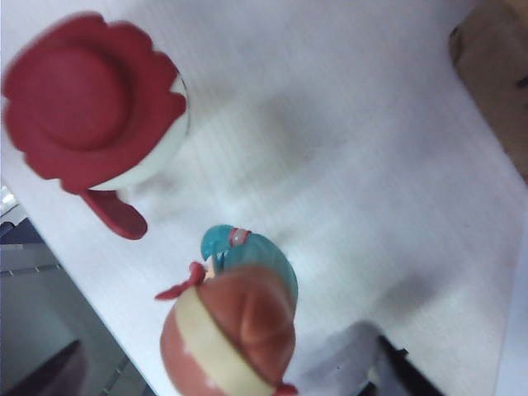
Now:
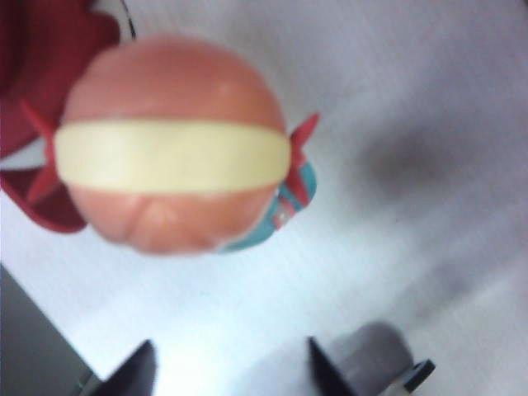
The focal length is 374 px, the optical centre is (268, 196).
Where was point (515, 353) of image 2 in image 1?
[477, 351]
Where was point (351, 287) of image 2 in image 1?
[341, 292]
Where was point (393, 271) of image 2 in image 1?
[374, 280]
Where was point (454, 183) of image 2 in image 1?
[418, 210]
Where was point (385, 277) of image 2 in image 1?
[368, 284]
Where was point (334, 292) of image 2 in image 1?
[328, 296]
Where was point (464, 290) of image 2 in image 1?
[431, 296]
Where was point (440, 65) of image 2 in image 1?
[403, 123]
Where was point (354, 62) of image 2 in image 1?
[339, 120]
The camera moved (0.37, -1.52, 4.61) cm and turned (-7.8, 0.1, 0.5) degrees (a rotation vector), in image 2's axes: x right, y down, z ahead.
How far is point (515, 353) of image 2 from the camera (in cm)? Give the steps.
Same point in image 1: (477, 351)
Lens distortion: small
With the camera's turn undone = (477, 351) rotated by (7.8, -0.1, -0.5) degrees = (468, 292)
Shift in y = 292 - 353 = -61 px
Pixels from centre = 292 - 196 = 96 px
Depth = (focal length * move down - pixels from centre * move ahead) / shift = (374 * (-1.52) - 96 * 4.61) / (-61) = (-568.48 - 442.56) / (-61) = -1011.04 / (-61) = 16.6 cm
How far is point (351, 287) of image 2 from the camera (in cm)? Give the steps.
Same point in image 1: (341, 292)
Lens distortion: small
With the camera's turn undone = (341, 292) rotated by (7.8, -0.1, -0.5) degrees = (339, 239)
Shift in y = 239 - 287 = -48 px
Pixels from centre = 239 - 196 = 43 px
Depth = (focal length * move down - pixels from centre * move ahead) / shift = (374 * (-1.52) - 43 * 4.61) / (-48) = (-568.48 - 198.23) / (-48) = -766.71 / (-48) = 16.0 cm
